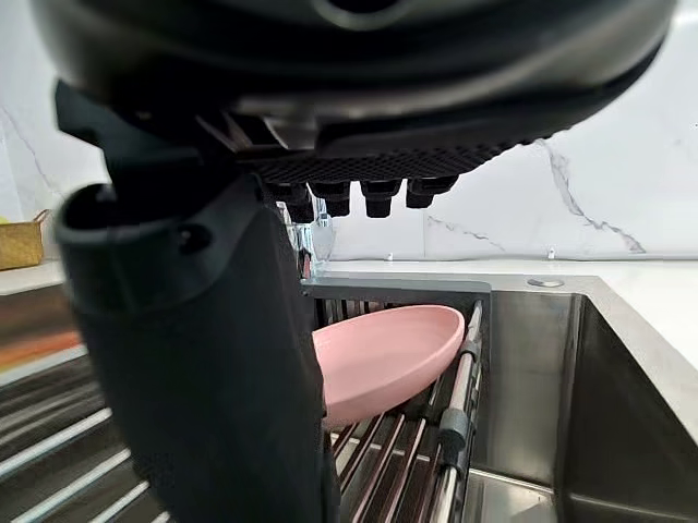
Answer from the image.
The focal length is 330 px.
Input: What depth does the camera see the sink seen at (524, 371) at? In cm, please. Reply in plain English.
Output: Approximately 30.6 cm.
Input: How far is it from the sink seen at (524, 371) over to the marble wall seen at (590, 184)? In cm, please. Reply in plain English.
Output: Straight line: 25.5 cm.
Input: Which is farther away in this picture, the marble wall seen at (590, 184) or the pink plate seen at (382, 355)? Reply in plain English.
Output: The marble wall is further away.
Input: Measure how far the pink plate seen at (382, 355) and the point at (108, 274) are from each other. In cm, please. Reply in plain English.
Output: roughly 27.2 cm
